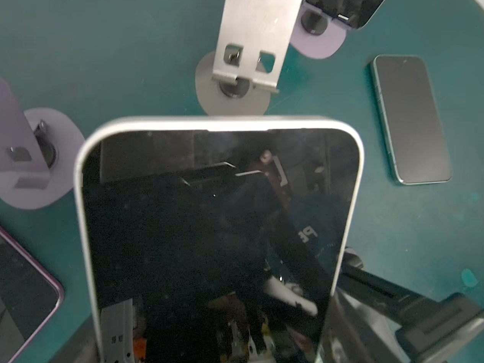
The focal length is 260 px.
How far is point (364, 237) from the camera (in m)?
0.26
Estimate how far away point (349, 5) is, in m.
0.24
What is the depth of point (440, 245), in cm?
27.5
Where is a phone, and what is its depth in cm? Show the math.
Location: (410, 121)
Endpoints: (395, 55), (425, 183)
Size in pixels = sqrt((425 - 395)^2 + (183 - 55)^2) = 131 px
Physical size ≈ 14.8 cm
Depth = focal length * physical size / size in pixels = 260 * 14.8 / 131 = 29.4 cm
